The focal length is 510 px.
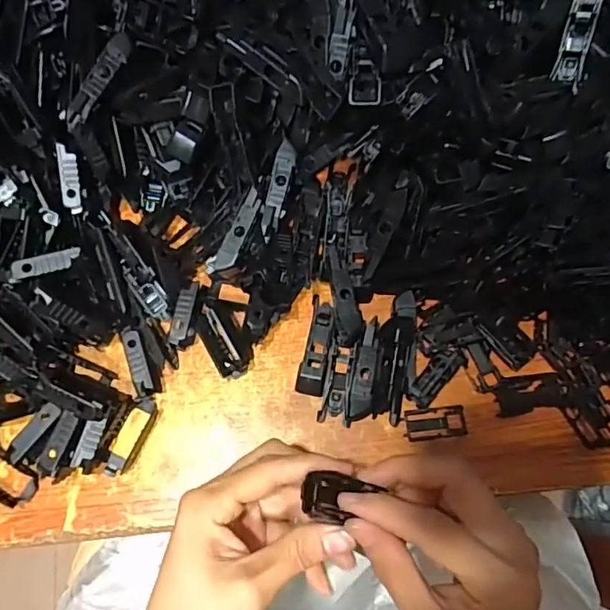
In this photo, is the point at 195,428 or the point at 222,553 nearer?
the point at 222,553

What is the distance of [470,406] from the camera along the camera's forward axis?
341mm

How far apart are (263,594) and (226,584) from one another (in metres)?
0.017

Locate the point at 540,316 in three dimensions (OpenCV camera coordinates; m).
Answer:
(0.163, 0.008, 0.359)

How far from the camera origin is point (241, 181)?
33.6 cm

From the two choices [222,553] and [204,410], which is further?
[204,410]

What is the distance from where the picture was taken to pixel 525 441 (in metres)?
0.334

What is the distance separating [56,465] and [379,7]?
1.112 feet

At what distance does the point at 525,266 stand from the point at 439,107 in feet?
0.377

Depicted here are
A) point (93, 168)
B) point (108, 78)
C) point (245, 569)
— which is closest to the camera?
point (245, 569)

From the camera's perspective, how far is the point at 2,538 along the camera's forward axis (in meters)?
0.315

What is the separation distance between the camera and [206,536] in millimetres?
234

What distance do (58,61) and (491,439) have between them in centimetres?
37.1

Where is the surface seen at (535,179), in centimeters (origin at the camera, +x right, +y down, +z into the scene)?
(14.7, -8.0, 33.3)

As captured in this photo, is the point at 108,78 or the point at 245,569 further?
the point at 108,78

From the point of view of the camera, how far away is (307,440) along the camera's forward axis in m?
0.336

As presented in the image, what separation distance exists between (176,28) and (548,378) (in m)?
0.331

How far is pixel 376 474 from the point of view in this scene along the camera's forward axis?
9.78 inches

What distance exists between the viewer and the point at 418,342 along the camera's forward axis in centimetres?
34.7

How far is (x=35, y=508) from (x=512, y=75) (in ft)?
1.375

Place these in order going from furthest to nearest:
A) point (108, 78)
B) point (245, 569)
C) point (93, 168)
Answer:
point (93, 168) → point (108, 78) → point (245, 569)

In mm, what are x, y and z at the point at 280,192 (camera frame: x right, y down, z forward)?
(-16, -74, 339)

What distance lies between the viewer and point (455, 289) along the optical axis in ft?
1.113
